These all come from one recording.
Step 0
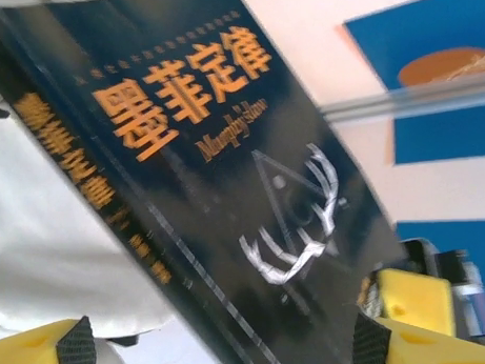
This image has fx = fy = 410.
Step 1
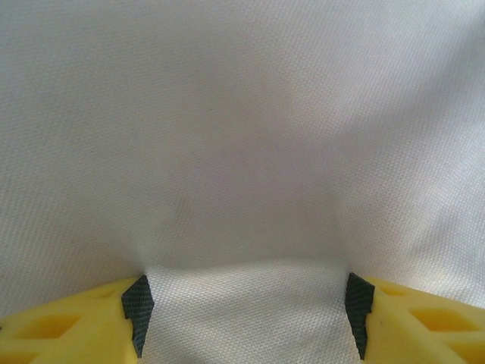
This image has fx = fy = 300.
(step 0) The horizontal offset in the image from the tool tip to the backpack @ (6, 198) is 15 cm to the left.
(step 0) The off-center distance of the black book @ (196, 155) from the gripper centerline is 1 cm to the left.
